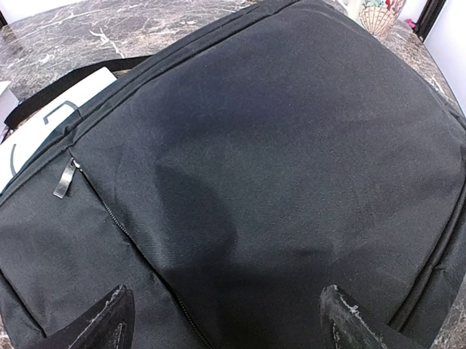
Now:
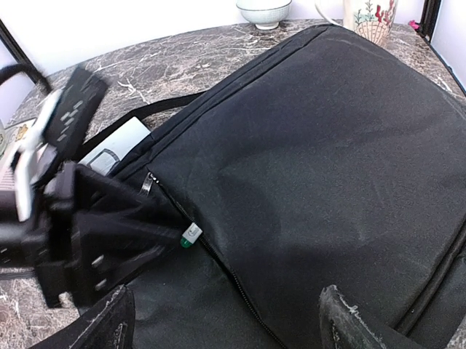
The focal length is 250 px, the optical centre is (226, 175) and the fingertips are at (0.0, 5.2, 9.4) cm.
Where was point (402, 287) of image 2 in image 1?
[379, 306]
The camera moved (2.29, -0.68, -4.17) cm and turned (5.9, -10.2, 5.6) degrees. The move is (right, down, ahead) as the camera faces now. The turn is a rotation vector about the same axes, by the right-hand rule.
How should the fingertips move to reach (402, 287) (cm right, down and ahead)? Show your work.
Match in image 1: (379, 306)
Lens distortion: too large to triangulate
Estimated depth: about 13.7 cm
Right of the camera: about 12.7 cm
Down from the camera: about 8.2 cm
Offset = (right, down, depth) - fingertips = (12.7, 8.2, 13.7) - (0.0, 5.2, 9.4) = (12.7, 3.0, 4.3) cm
If I closed now, would that point be between the fingertips? no
